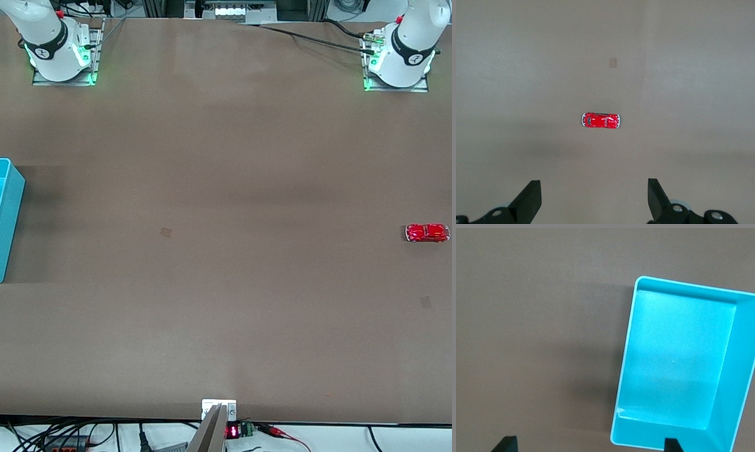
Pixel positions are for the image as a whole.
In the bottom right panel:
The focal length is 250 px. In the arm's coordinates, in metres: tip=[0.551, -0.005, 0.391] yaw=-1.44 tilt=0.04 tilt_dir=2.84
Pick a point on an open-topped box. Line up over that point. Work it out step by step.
Open-topped box: pixel (746, 366)
Spot straight below the gripper: (606, 352)
Offset right in the picture: about 0.266 m
Offset up in the picture: about -0.014 m
Picture right, in the arm's axes = (cos(yaw), sin(yaw)) = (cos(-1.44), sin(-1.44)) = (0.130, -0.991)
Picture up, in the arm's axes = (-sin(yaw), cos(yaw)) = (0.991, 0.130)
Move = offset right * picture right + offset up * picture up = 0.266 * (0.130, -0.991) + (-0.014) * (0.991, 0.130) = (0.021, -0.265) m
Goal = tip + move = (0.551, -0.005) + (0.021, -0.265) = (0.572, -0.270) m
Length of the move = sqrt(0.021^2 + (-0.265)^2) = 0.266 m
Lined up to begin with (within 0.02 m)? 0.266 >= 0.02, so no
